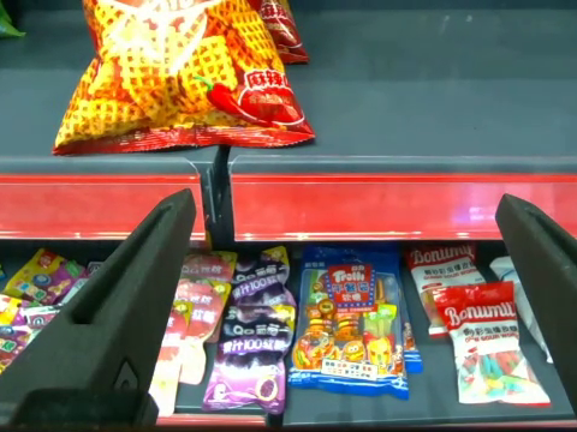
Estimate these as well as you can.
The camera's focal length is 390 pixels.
Query: How far from pixel 451,377 is pixel 144,60?
[1] 44.4 centimetres [2] 148.7 centimetres [3] 24.2 centimetres [4] 81.2 centimetres
Result: [1] 44.4 centimetres
Query: Is pixel 399,121 located more distant from the camera compared to pixel 533,69?
[1] Yes [2] No
Result: [2] No
Query: How far would I have to move to get from pixel 399,121 to pixel 404,262 in a straight line?
[1] 74.6 centimetres [2] 36.4 centimetres
Result: [2] 36.4 centimetres
Query: Camera-to-pixel 451,377 range?
[1] 96.3 centimetres [2] 65.0 centimetres [3] 142.6 centimetres [4] 43.9 centimetres
Result: [4] 43.9 centimetres
Query: In this image, is pixel 210,109 over 9.2 centimetres away from the camera?
[1] Yes [2] No
Result: [1] Yes
